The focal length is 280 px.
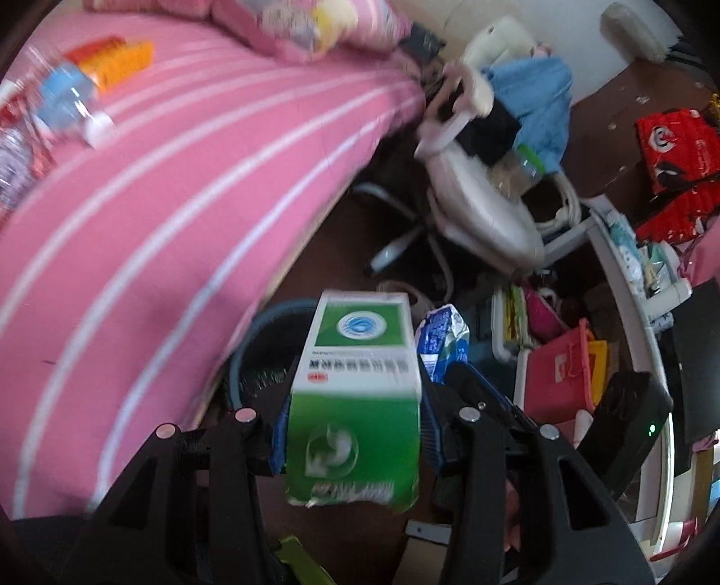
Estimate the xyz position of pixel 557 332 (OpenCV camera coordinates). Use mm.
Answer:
(684, 135, 764)

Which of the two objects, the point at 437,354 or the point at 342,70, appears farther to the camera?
the point at 342,70

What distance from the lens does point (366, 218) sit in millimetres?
1096

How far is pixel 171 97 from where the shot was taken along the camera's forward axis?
20.6cm

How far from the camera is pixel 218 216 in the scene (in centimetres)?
22.0

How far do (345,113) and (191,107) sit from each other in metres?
0.273

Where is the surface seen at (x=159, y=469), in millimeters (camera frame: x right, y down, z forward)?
(-51, 45, 46)

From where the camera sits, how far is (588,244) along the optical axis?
72.3 cm

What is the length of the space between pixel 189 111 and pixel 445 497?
3.545 feet

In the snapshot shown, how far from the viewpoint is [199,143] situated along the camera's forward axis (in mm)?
207

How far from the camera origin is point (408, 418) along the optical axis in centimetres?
8.1

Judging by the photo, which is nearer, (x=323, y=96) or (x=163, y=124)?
(x=163, y=124)

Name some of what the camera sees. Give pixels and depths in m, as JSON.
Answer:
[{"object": "pink white-striped bed", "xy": [157, 224], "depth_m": 0.170}, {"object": "green-and-white cardboard box", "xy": [355, 396], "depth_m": 0.084}]

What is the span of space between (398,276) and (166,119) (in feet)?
3.000

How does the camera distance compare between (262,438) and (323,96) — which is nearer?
(262,438)

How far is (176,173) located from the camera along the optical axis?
0.611ft

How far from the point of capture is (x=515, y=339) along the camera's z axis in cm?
79.3

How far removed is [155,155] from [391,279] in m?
0.886
